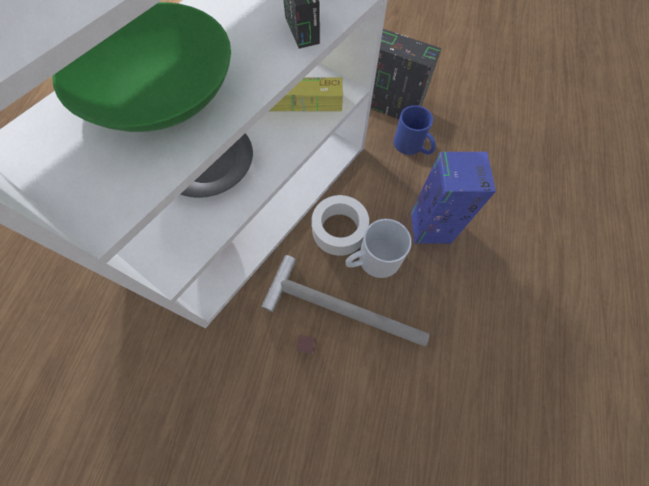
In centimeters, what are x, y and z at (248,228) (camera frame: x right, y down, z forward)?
(-15.7, -3.1, 71.9)

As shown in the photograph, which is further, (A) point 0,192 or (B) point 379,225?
(B) point 379,225

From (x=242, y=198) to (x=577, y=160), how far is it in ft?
2.494

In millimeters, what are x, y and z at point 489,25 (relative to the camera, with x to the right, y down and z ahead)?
(465, -613, 977)

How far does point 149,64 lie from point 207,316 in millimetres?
420

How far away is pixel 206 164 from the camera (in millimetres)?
384

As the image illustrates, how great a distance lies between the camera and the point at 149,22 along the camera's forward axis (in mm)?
418

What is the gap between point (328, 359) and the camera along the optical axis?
0.630 metres

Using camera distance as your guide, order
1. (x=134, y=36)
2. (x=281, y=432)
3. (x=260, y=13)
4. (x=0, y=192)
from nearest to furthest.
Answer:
(x=0, y=192) < (x=134, y=36) < (x=260, y=13) < (x=281, y=432)

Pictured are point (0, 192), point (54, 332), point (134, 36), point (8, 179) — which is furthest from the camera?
point (54, 332)

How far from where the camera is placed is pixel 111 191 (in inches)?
14.33

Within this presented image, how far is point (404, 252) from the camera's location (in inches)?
26.04

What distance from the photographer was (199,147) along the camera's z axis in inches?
15.18

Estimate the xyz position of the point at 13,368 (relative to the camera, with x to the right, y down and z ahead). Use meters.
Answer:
(-0.560, 0.226, 0.625)

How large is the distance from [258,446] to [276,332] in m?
0.187

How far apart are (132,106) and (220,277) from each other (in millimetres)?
356

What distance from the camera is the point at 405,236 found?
64.3 cm

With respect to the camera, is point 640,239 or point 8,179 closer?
point 8,179

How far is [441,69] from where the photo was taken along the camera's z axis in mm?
911

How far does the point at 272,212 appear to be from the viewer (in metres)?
0.733

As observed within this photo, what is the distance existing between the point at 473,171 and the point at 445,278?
0.234 m

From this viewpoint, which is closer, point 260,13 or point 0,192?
point 0,192

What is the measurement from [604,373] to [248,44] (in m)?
0.791
